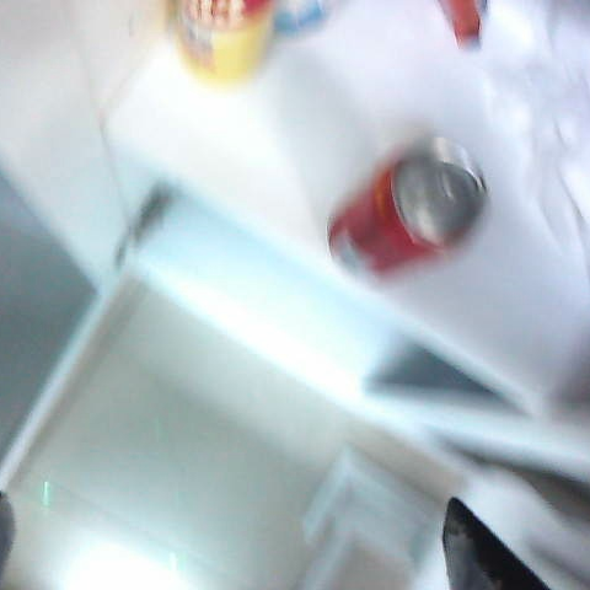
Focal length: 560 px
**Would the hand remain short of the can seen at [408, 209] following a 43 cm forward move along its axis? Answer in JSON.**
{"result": false}

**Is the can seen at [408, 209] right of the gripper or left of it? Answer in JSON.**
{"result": "right"}

